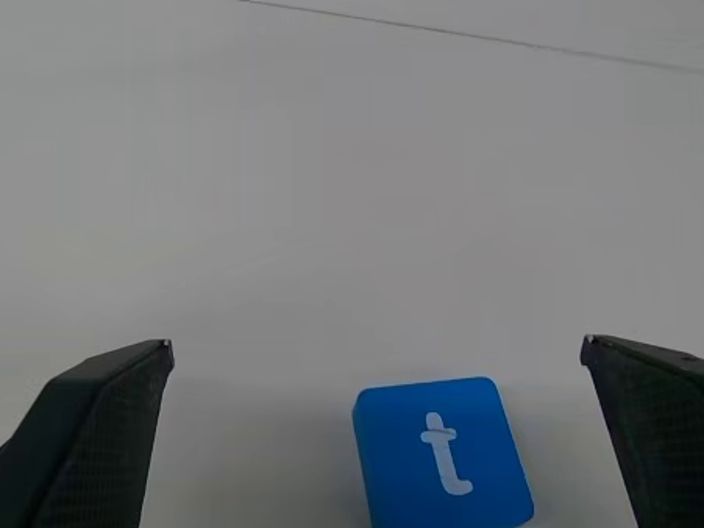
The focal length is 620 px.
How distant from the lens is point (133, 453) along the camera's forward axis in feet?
0.263

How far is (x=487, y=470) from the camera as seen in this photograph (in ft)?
0.396

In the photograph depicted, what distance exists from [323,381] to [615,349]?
6.4 cm

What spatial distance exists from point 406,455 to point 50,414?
0.073 meters

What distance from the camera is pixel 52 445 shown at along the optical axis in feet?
0.204

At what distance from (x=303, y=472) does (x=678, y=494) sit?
7.1 cm

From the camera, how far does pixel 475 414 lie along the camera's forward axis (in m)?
0.127

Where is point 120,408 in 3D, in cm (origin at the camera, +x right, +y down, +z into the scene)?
(-2.9, 1.8, 7.6)

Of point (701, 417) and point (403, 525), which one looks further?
point (403, 525)

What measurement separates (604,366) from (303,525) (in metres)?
0.063

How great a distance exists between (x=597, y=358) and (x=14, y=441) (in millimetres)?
84

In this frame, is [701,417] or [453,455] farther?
[453,455]

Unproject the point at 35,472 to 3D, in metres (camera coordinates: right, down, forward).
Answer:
(-0.032, 0.021, 0.059)

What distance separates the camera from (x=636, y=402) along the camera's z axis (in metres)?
0.088

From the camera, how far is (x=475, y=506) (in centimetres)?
11.6

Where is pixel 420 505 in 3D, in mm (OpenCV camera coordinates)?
(13, 46, 115)

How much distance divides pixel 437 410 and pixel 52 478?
0.084 m

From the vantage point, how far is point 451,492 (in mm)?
117

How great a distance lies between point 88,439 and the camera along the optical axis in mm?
66

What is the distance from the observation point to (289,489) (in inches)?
4.75
